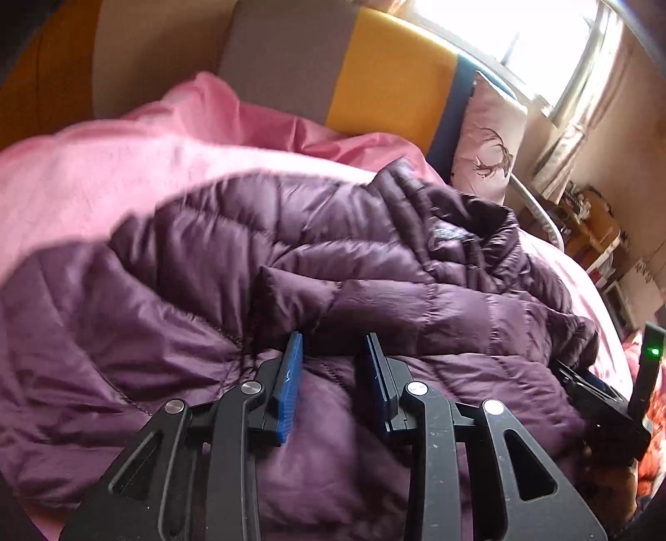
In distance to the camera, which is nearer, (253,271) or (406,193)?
(253,271)

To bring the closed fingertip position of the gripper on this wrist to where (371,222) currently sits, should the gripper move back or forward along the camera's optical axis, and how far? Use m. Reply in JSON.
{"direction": "forward", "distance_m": 0.043}

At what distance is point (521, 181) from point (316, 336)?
170.1 centimetres

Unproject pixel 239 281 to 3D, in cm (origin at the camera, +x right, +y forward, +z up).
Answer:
(-4.4, 11.5, -0.2)

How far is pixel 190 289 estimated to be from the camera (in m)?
0.10

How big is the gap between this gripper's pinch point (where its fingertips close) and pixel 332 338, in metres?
0.01

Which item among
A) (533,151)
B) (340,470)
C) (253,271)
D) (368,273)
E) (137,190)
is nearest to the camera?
(340,470)

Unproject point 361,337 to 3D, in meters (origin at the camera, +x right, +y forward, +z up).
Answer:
(0.013, 0.120, -0.029)

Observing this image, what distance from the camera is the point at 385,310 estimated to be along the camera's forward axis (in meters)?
0.12

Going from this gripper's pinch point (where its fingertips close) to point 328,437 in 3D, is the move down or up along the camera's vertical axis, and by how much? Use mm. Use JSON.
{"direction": "down", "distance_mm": 25}

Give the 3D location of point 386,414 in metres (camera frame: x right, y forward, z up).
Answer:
(0.016, 0.072, -0.043)

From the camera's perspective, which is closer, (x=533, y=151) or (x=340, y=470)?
(x=340, y=470)

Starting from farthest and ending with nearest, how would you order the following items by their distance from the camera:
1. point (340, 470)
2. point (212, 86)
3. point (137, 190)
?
point (212, 86) → point (137, 190) → point (340, 470)

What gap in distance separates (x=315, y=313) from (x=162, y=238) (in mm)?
89

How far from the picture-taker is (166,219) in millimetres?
119

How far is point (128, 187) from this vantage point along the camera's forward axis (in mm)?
164

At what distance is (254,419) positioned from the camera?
6.7 centimetres

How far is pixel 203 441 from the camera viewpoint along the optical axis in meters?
0.06

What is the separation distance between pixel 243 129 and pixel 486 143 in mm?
802

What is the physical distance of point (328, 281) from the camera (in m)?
0.13

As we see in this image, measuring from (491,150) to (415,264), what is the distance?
2.821ft

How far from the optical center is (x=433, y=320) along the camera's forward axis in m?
0.13

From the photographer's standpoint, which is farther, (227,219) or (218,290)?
(227,219)

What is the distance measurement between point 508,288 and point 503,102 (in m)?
0.87

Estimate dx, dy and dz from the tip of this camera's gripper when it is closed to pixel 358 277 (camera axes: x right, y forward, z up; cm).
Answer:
(1.3, 0.8, 3.5)

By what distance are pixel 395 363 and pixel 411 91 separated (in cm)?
90.5

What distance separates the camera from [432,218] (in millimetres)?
200
